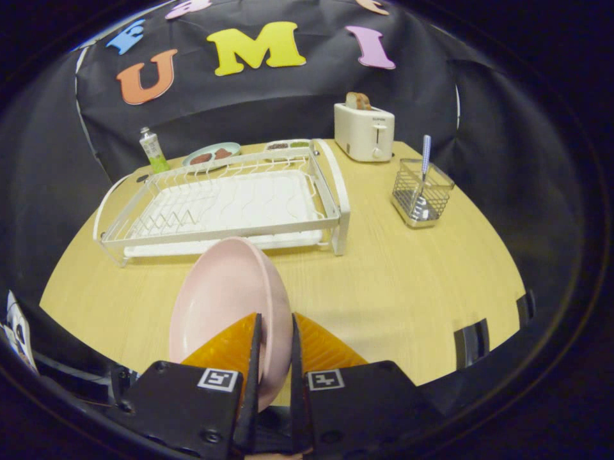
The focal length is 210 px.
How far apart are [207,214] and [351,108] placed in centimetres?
50.0

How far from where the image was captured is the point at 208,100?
0.57m

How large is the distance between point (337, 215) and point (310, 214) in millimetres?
110

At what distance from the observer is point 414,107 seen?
624 mm

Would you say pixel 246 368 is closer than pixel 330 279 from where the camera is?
Yes

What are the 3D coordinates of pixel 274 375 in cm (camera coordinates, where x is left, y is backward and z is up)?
(1.3, -8.0, -8.8)

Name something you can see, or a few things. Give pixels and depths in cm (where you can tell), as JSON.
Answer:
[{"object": "cream toaster", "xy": [365, 130], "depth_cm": 43.7}, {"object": "spoon", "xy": [424, 166], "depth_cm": 31.2}, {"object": "pale pink plate", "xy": [220, 300], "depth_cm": 20.1}, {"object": "wooden table", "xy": [407, 287], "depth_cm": 24.3}, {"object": "wire basket", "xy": [421, 195]}, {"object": "small tray", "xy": [288, 144]}]

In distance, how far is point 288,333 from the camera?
0.10 meters

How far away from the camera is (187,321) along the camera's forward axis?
19.0 centimetres

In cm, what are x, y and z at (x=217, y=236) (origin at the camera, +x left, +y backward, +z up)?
(10.9, -23.6, -0.9)

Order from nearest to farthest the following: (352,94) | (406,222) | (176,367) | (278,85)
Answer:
(176,367), (406,222), (352,94), (278,85)

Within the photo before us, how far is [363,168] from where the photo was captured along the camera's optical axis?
1.686 ft

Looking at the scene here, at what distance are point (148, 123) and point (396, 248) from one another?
101.8 centimetres

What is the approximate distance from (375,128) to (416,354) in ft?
1.67

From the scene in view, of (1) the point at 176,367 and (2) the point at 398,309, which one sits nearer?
(1) the point at 176,367

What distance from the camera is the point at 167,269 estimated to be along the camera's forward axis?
0.28 meters

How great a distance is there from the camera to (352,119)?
447 mm

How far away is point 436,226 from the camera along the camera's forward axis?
1.114ft
